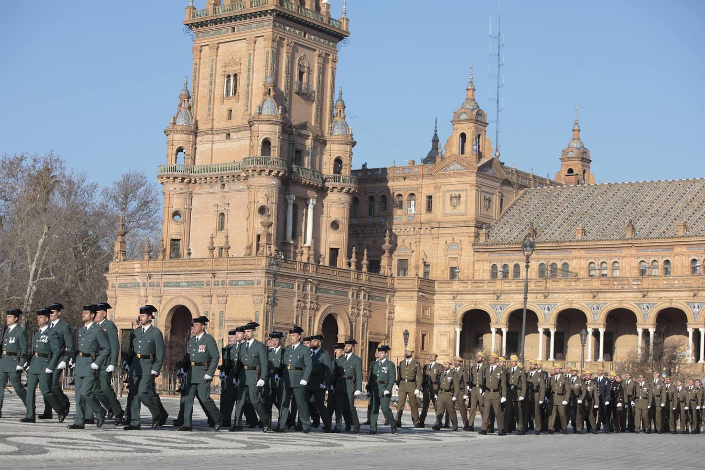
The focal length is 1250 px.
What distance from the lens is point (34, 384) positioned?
77.8 ft

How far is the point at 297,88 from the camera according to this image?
76500 millimetres

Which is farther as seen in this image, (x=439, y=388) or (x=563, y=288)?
(x=563, y=288)

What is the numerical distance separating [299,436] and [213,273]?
142ft

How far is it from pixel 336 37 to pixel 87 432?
59730 millimetres

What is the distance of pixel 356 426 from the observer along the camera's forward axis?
2789 cm

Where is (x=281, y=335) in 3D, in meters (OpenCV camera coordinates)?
(-1.49, 2.10, 26.12)

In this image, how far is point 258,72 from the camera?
246ft

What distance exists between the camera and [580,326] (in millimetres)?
75875

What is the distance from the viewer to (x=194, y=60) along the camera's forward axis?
7788 centimetres

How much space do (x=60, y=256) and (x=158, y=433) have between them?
56561mm

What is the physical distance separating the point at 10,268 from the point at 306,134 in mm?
19326

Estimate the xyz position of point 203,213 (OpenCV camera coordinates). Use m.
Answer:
(-8.96, -1.28, 75.50)

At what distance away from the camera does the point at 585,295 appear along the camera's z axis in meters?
73.1

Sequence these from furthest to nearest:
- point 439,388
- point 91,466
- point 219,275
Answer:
point 219,275, point 439,388, point 91,466

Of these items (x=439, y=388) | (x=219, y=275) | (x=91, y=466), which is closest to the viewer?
(x=91, y=466)

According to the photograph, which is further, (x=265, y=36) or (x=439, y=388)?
(x=265, y=36)

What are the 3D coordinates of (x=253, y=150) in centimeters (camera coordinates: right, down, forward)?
(-576, -494, 7288)

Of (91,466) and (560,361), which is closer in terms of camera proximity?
(91,466)

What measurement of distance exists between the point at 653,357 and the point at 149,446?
48.7 meters

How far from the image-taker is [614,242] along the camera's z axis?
7500 cm

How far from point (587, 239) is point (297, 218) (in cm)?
1772

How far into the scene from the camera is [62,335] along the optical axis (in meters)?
24.0
